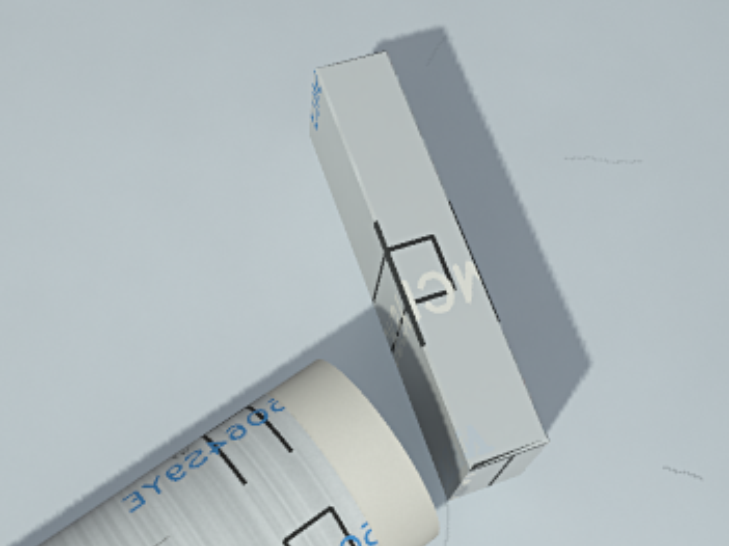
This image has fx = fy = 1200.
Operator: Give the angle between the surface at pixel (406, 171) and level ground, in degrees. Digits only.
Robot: 0
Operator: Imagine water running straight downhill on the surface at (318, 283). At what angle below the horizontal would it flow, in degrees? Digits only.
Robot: 0
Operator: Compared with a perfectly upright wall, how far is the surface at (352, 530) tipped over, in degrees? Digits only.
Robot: 55
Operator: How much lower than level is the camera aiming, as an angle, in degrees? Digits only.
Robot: 68
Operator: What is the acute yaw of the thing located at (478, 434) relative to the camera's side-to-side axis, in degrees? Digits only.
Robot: 70
